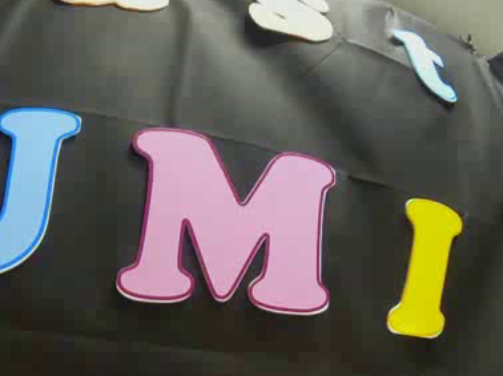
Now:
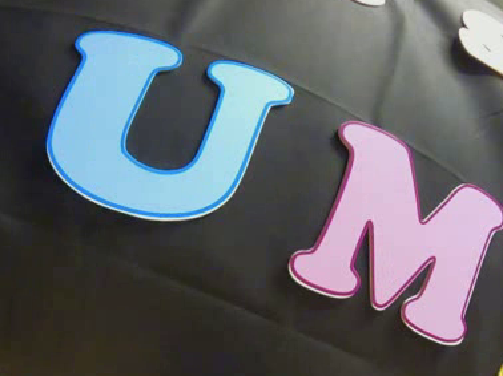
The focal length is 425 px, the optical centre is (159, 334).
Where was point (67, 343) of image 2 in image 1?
out of view
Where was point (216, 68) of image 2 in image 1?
[5, 119]
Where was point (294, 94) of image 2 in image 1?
[83, 122]
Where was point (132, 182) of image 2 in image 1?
out of view
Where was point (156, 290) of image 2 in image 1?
[4, 340]
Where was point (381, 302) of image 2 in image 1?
[223, 293]
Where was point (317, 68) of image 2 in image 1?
[103, 89]
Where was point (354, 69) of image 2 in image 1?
[141, 78]
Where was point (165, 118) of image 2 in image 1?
out of view
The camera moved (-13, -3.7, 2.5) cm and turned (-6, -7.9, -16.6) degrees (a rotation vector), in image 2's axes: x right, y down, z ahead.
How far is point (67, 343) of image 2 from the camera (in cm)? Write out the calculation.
In image 1: out of view, so can't triangulate
Depth by eye: about 64.5 cm
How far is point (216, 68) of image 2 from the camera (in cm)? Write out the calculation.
In image 1: (5, 119)
Lens distortion: too large to triangulate
Depth by eye: about 53.6 cm
